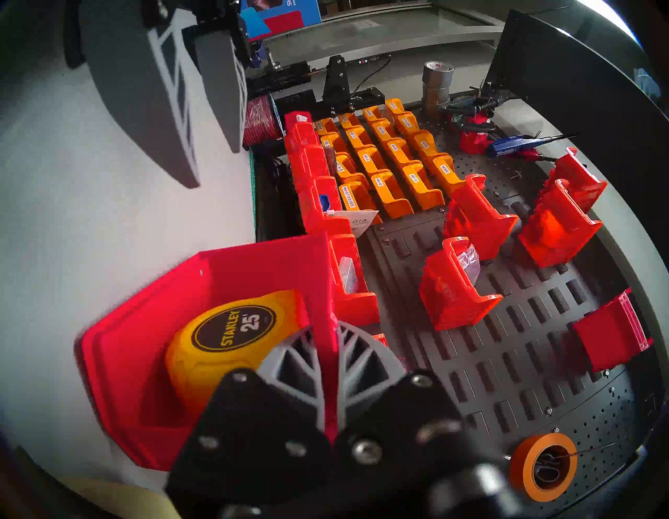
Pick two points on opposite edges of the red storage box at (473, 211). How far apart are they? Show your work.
Real size ≈ 12.1 cm
Endpoints: (450, 196), (508, 235)
Apparent size = √((508 - 450)² + (235 - 196)²) = 70 px
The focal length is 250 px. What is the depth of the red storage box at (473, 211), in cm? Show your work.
Depth = focal length · real size / apparent size = 250 · 12.1 / 70 = 43.2 cm
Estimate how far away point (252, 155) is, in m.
0.56
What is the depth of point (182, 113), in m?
0.08
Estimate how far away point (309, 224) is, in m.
0.41
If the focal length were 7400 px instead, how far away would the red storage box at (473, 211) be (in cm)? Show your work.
Depth = focal length · real size / apparent size = 7400 · 12.1 / 70 = 1279.1 cm
